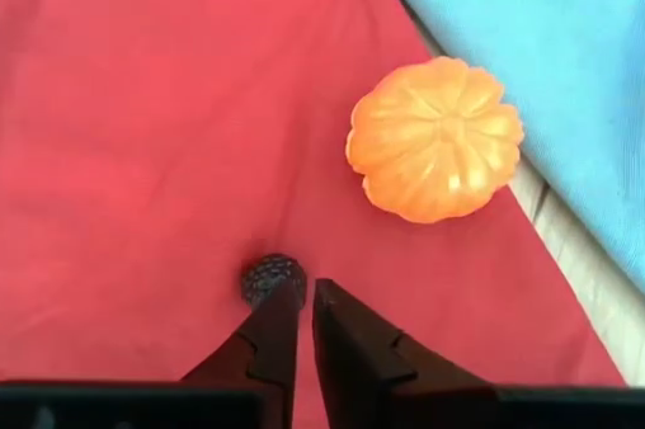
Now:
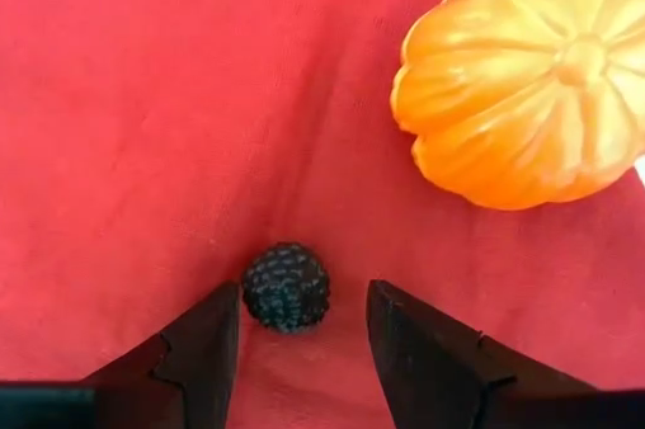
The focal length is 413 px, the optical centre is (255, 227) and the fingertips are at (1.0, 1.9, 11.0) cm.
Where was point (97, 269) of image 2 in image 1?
[137, 277]
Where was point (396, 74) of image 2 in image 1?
[348, 134]
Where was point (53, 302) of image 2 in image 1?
[101, 306]
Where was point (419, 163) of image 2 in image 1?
[367, 193]
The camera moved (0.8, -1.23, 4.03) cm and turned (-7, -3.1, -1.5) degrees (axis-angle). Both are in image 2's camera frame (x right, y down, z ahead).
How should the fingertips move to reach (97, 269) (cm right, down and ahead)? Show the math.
Same point in image 1: (137, 277)
Lens distortion: small
With the camera's turn undone = (137, 277) rotated by (7, 3.1, 1.5) degrees = (161, 223)
Disparity in x = 161 − 97 = 64 px
Pixels from centre = 161 − 255 = -94 px
Depth = (focal length × move right − pixels from centre × move ahead) / disparity = (413 × 0.8 − (-94) × 4.03) / 64 = (330.4 − (-378.82)) / 64 = 709.22 / 64 = 11.1 cm
Right of the camera = (x − centre x) × depth / focal length = (97 − 255) × 11.1 / 413 = -4.2 cm
Down from the camera = (y − centre y) × depth / focal length = (269 − 227) × 11.1 / 413 = 1.1 cm
From the fingertips = (right, down, depth) − fingertips = (-4.2, 1.1, 11.1) − (1.0, 1.9, 11.0) = (-5.2, -0.8, 0.1) cm
If I closed now, would that point be between the fingertips? no
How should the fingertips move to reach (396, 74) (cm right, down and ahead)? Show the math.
Same point in image 1: (348, 134)
Lens distortion: small, but the shift is too small to rely on once the turn is undone
Depth by eye ≈ 9.1 cm
Right of the camera = (x − centre x) × depth / focal length = (396 − 255) × 9.1 / 413 = 3.1 cm
Down from the camera = (y − centre y) × depth / focal length = (74 − 227) × 9.1 / 413 = -3.4 cm
From the fingertips = (right, down, depth) − fingertips = (3.1, -3.4, 9.1) − (1.0, 1.9, 11.0) = (2.1, -5.3, -1.9) cm
If I closed now, would that point be between the fingertips? no
